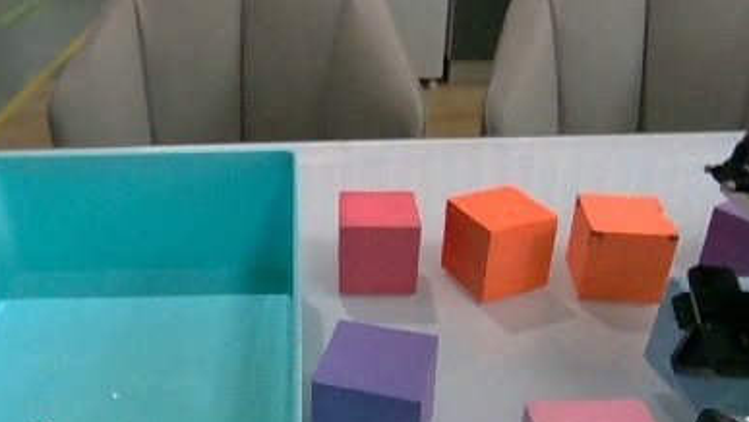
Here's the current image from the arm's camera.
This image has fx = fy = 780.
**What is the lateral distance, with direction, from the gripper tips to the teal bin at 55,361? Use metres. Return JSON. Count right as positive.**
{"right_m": -0.162}

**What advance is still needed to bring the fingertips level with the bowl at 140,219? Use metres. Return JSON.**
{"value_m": null}

